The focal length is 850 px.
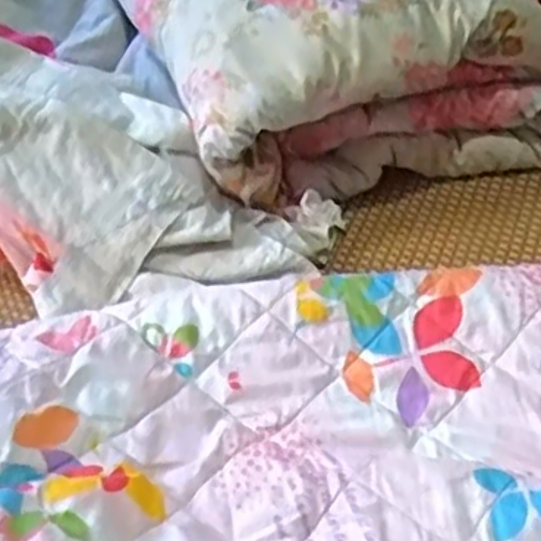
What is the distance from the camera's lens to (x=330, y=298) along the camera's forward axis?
828 mm

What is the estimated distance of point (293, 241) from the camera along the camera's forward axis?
927mm

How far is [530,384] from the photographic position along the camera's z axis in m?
0.764

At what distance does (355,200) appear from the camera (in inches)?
38.92

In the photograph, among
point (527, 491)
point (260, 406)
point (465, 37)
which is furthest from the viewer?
point (465, 37)

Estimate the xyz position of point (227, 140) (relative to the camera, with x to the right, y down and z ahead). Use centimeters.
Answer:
(-4.3, -13.5, 87.6)

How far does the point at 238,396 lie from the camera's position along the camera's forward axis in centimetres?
79.2

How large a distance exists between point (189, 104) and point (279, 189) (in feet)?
0.484

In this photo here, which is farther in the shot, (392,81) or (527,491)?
(392,81)

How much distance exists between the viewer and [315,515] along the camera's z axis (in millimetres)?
673

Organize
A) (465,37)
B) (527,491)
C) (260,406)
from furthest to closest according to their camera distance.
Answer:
1. (465,37)
2. (260,406)
3. (527,491)

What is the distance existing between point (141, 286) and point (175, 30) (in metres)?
0.294

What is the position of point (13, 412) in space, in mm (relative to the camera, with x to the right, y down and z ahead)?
(-212, 117, 724)

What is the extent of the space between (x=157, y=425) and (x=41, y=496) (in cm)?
13.2

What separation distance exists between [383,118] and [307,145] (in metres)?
0.093

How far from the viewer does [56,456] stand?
71.0 centimetres

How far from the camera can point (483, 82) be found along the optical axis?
3.092ft

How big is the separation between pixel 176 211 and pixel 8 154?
19.8cm

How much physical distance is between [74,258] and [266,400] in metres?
0.284

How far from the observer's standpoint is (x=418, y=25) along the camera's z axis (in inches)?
34.43

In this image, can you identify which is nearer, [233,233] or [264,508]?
[264,508]

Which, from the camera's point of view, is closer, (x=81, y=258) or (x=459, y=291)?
(x=459, y=291)

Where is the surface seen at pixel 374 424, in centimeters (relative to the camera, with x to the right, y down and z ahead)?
(9.3, 13.7, 75.7)
